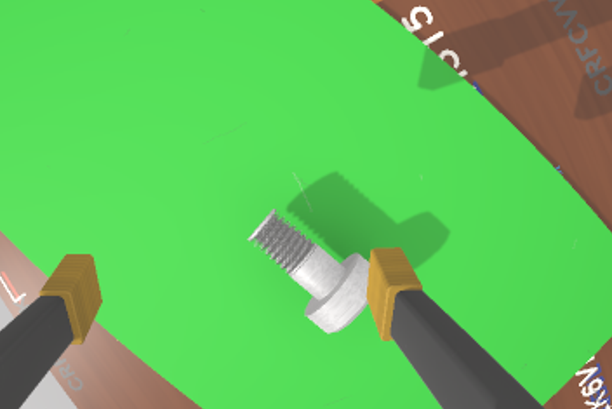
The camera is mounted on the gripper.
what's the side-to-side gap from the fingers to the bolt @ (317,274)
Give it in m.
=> Right 0.035 metres.
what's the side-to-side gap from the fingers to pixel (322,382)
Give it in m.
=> Right 0.044 metres.
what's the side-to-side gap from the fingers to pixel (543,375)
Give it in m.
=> Right 0.170 metres.
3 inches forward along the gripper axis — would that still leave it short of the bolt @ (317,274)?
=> Nope.
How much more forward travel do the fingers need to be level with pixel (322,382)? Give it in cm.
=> 6.9 centimetres.
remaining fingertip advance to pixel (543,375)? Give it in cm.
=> 4.7 centimetres.
